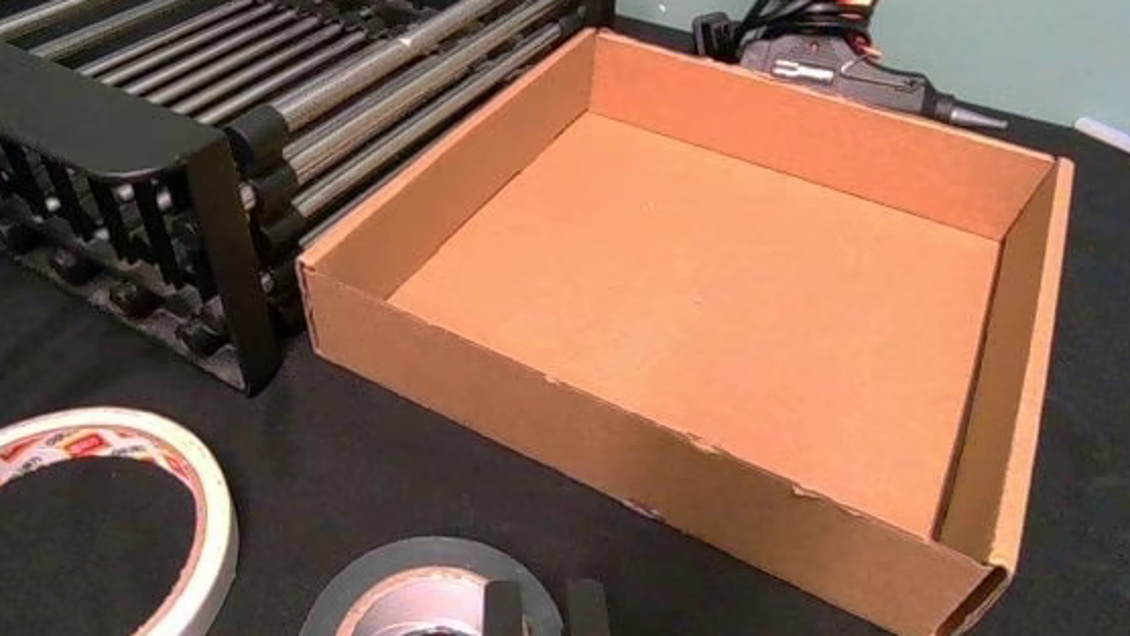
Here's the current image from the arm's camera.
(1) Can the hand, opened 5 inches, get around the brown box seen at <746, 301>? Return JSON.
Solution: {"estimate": false}
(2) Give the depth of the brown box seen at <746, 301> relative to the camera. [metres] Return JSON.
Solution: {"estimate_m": 0.289}
